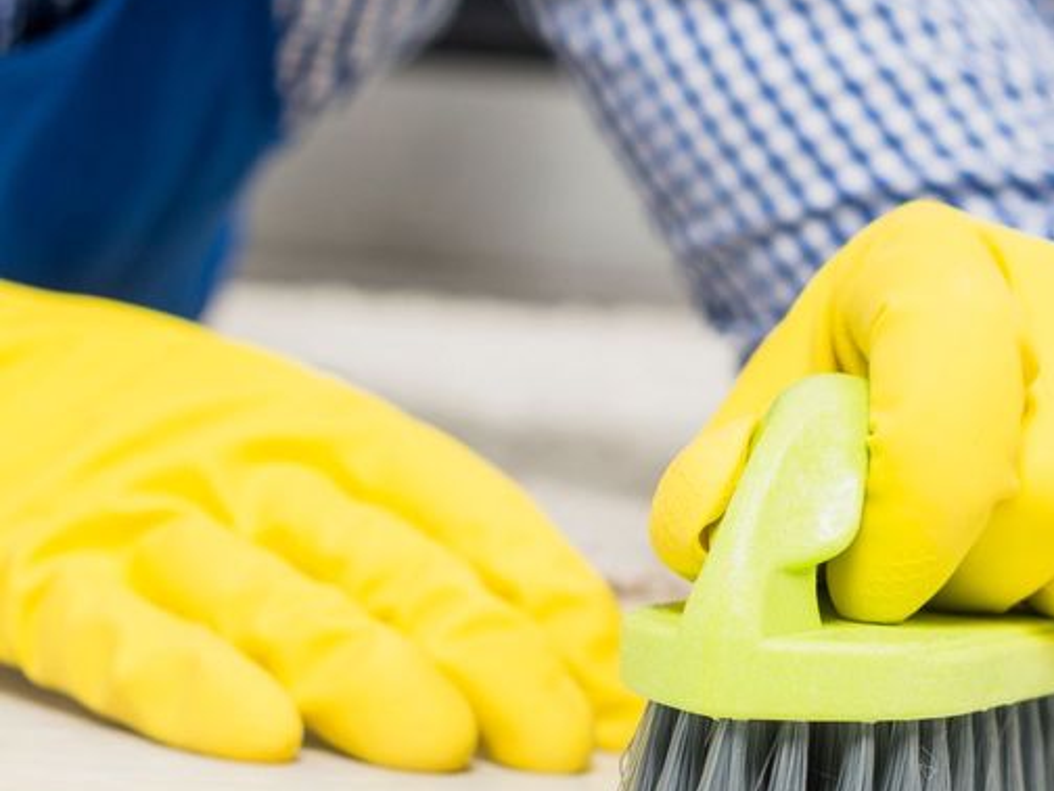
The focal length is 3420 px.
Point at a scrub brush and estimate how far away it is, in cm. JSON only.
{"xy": [837, 706], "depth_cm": 75.2}
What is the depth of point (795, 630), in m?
0.756
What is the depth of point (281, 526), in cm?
89.8
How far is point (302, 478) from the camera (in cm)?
90.9
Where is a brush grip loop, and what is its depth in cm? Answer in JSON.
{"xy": [785, 520], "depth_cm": 75.2}
